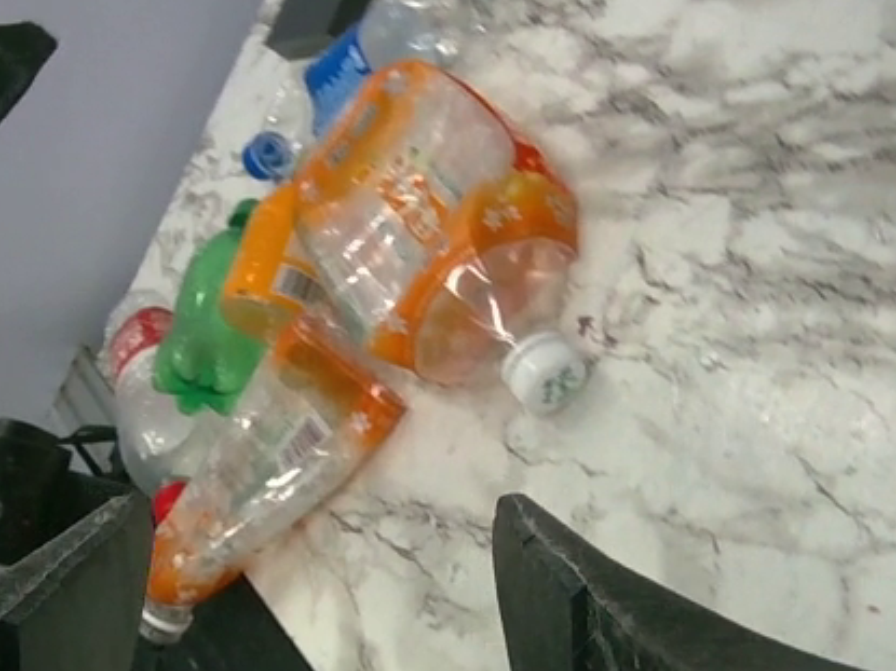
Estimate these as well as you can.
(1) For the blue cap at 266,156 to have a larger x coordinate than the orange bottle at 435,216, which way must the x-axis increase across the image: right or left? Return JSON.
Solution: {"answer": "left"}
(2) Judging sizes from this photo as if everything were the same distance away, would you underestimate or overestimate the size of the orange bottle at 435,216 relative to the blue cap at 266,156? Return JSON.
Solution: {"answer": "overestimate"}
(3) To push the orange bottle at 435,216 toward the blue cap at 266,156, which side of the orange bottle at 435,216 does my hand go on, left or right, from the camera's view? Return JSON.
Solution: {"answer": "right"}
